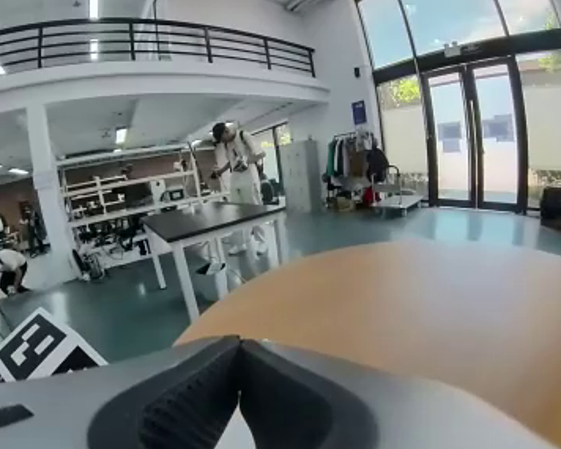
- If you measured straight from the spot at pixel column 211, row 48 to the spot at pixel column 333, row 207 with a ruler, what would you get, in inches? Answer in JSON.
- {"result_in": 134.8}
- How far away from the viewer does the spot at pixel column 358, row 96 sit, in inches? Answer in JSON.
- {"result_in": 151.8}
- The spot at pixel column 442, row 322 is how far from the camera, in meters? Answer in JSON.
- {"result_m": 0.340}
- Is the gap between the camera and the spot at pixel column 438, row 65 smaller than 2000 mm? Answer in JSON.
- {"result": false}
